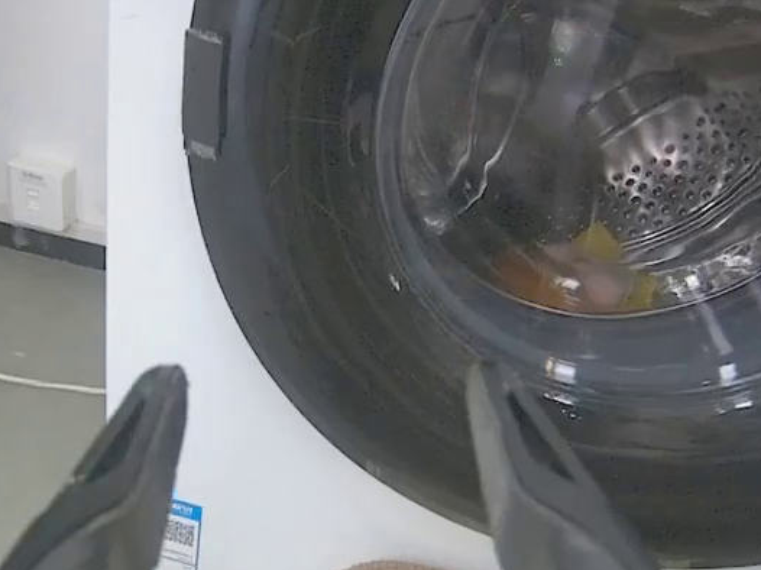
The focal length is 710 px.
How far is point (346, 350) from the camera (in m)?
0.425
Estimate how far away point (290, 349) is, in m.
0.428
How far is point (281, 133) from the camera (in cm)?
37.3
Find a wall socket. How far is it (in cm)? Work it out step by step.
Location: (41, 178)
Edge pixels: (41, 158), (41, 229)
Size in pixels = 229 - 158 = 71 px
Real size ≈ 11.1 cm
Distance from the camera = focal length · real size / size in pixels = 710 · 11.1 / 71 = 111.0 cm
